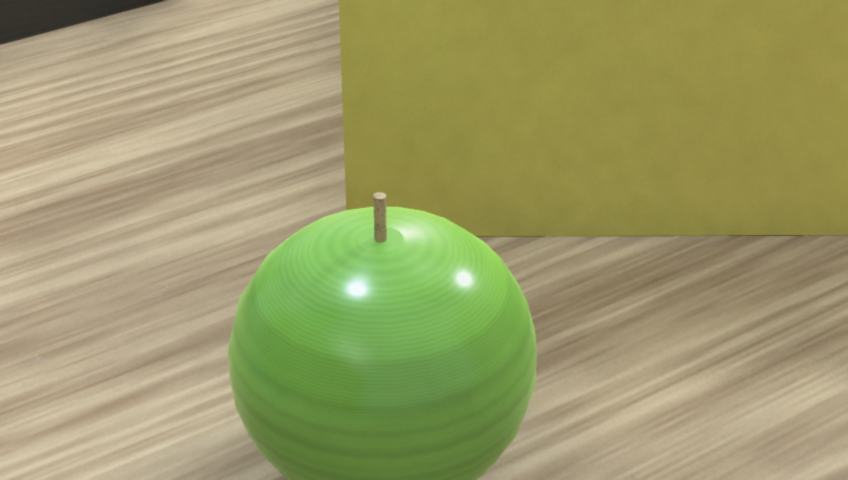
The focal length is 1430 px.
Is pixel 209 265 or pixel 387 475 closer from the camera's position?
pixel 387 475

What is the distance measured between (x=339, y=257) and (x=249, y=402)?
1.33 inches

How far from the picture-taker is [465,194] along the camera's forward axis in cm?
38.1

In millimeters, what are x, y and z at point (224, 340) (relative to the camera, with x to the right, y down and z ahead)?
(-49, 25, 352)

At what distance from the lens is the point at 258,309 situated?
28.1cm

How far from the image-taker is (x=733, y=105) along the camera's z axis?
14.42 inches

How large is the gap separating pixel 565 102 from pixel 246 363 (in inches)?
4.92

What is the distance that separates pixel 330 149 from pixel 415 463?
0.171m

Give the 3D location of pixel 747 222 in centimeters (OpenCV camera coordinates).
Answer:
(8.7, -0.5, 38.6)

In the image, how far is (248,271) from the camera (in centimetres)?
37.6

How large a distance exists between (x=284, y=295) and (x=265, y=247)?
0.357 ft

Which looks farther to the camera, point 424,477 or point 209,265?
point 209,265

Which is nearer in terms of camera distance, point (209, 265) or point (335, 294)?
point (335, 294)

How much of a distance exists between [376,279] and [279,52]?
22.3cm

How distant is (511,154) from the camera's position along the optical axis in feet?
1.227

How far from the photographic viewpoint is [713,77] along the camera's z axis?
362 millimetres

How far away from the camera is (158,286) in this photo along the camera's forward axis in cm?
37.1

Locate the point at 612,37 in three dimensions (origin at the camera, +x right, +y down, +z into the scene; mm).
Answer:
(47, -50, 355)

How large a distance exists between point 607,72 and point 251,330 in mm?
128

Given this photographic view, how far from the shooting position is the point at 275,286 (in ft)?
0.923

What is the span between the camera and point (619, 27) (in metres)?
0.354
